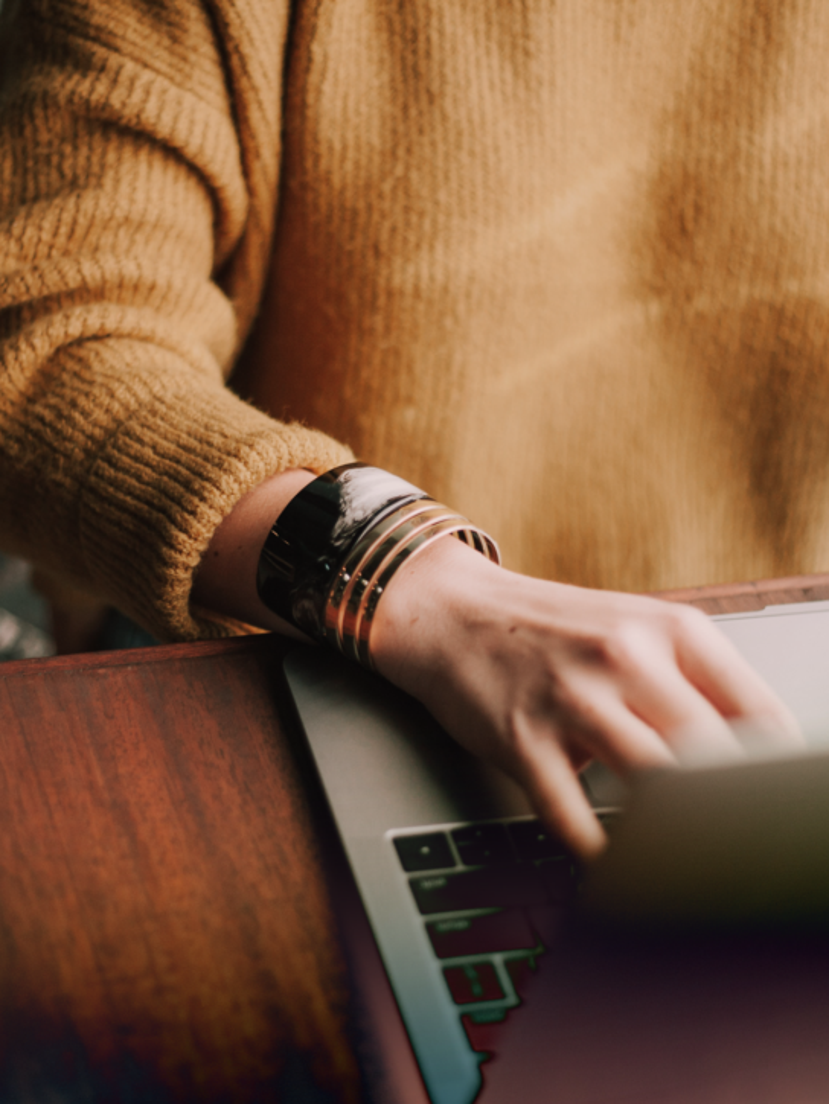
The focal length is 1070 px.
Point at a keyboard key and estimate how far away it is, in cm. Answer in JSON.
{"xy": [480, 890], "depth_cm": 34.9}
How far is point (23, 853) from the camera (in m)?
0.361
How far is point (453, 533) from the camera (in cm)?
45.1
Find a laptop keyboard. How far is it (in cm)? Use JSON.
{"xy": [489, 911], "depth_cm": 34.3}
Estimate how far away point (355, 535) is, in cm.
42.0
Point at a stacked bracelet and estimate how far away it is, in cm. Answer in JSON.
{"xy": [351, 552], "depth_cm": 41.8}
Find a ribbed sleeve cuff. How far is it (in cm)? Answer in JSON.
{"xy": [180, 492], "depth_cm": 44.6}
